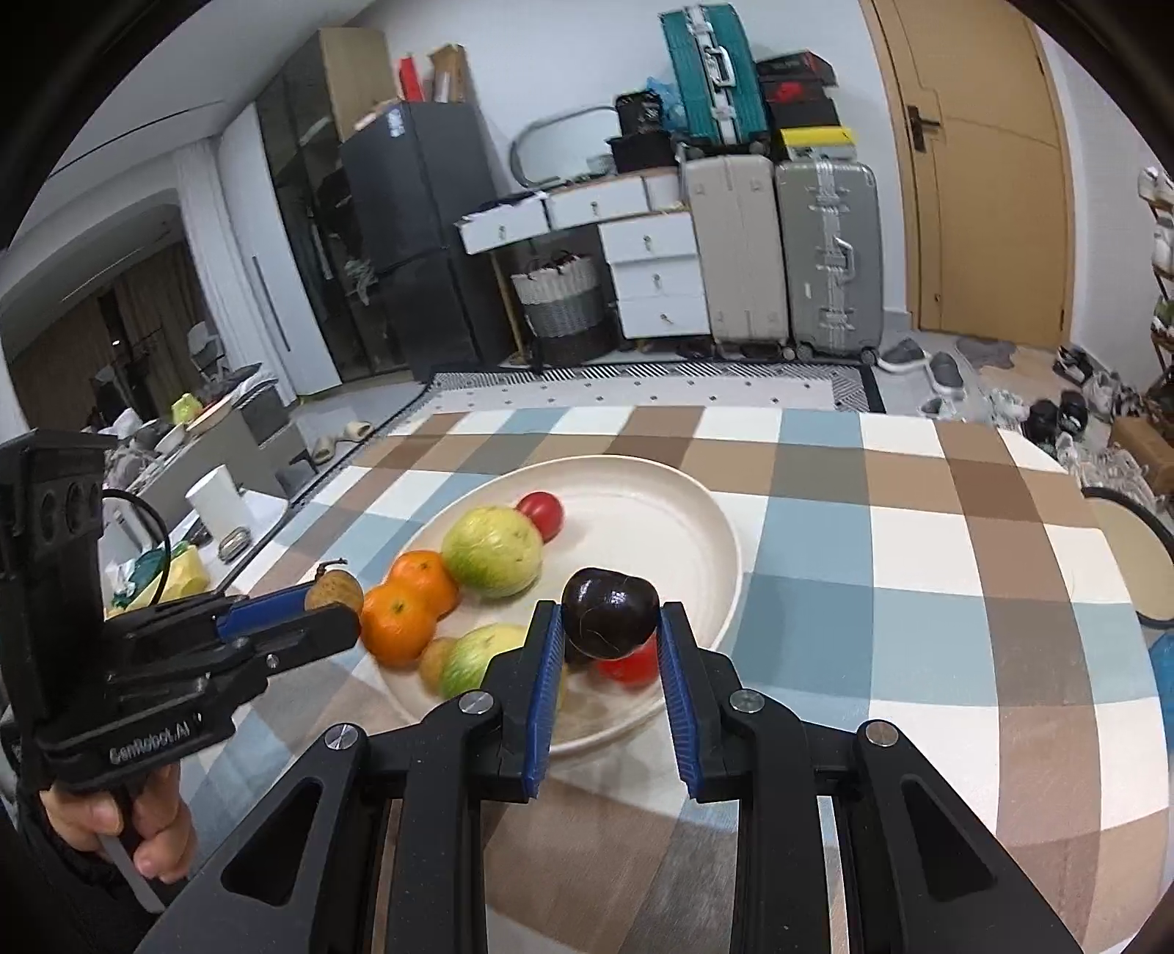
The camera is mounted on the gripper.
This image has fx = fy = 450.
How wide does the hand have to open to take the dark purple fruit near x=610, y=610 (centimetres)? 2.6
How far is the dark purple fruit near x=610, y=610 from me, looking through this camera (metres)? 0.114
